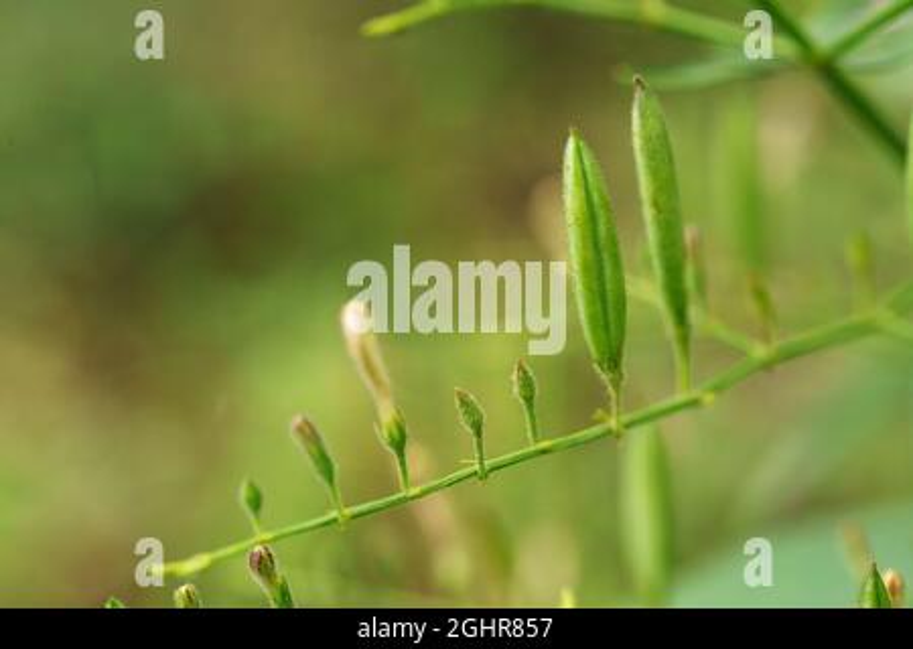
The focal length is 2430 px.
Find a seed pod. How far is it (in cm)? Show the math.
Pixel: (662, 215)
Opposite edges: (638, 78), (686, 386)
Apparent size = √((686 − 638)² + (386 − 78)²) = 312 px
True size ≈ 2.2 cm
Distance from the camera = focal length × true size / apparent size = 2430 × 2.2 / 312 = 17.1 cm
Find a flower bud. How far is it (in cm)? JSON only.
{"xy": [366, 353], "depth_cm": 17.0}
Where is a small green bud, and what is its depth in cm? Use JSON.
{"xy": [473, 426], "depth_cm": 16.4}
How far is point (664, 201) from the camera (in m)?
0.172
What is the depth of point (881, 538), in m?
0.224
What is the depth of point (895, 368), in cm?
25.0
